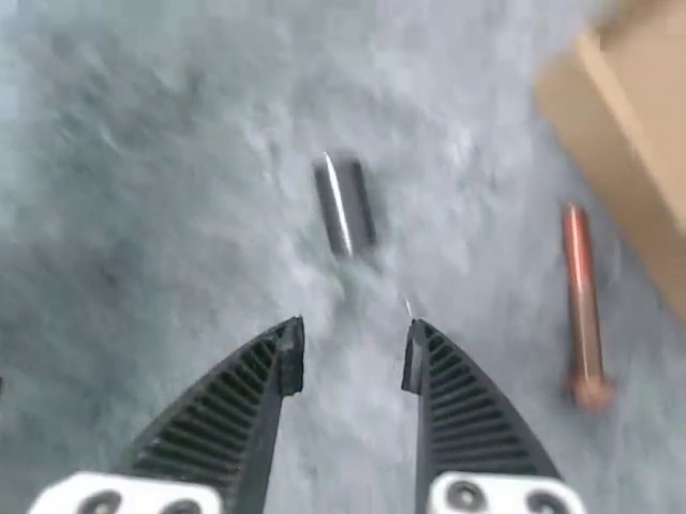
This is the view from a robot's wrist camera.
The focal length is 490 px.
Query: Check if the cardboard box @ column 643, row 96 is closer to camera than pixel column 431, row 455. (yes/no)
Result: no
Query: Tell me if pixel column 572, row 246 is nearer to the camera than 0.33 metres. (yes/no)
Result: yes
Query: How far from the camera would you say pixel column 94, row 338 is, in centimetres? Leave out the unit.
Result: 19.7
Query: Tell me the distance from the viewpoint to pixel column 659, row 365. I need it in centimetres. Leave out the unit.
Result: 20.2
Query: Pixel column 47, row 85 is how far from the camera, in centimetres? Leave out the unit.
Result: 19.4
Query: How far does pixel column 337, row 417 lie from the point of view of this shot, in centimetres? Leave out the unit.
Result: 20.0
